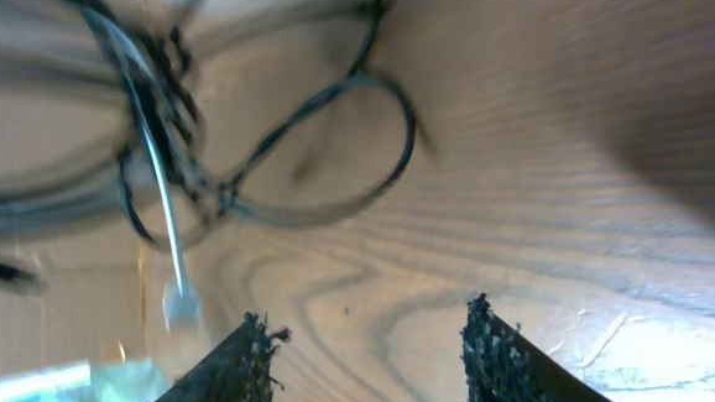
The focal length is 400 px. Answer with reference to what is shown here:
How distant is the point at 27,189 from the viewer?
0.755 m

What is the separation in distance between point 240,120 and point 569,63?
0.334 meters

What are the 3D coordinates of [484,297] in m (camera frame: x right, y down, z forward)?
(0.057, 0.044, 0.182)

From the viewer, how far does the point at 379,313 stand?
24.1 cm

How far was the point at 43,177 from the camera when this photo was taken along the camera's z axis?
769 mm

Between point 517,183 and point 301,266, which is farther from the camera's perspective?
point 301,266

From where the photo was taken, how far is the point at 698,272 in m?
0.121

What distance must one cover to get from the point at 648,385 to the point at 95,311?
3.142ft

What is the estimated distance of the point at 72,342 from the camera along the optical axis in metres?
0.799

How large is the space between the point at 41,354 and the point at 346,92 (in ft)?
2.874

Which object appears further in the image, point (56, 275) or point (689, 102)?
point (56, 275)

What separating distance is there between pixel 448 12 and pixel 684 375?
17.3 centimetres

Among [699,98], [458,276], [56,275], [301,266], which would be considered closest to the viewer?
[699,98]

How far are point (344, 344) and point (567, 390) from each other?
8.78 inches

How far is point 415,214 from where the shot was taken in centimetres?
21.6

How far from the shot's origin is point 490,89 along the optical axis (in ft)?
0.586

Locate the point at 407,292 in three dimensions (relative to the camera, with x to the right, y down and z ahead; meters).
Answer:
(0.028, 0.050, 0.221)

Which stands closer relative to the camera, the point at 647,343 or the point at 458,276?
the point at 647,343

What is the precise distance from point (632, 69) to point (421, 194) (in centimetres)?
10.6

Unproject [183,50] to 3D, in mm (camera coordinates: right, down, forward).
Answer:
(-263, -229, 603)

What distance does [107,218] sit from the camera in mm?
835

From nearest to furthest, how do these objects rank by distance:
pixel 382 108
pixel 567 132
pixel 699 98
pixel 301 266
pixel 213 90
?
pixel 699 98
pixel 567 132
pixel 382 108
pixel 301 266
pixel 213 90

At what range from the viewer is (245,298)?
1.338ft
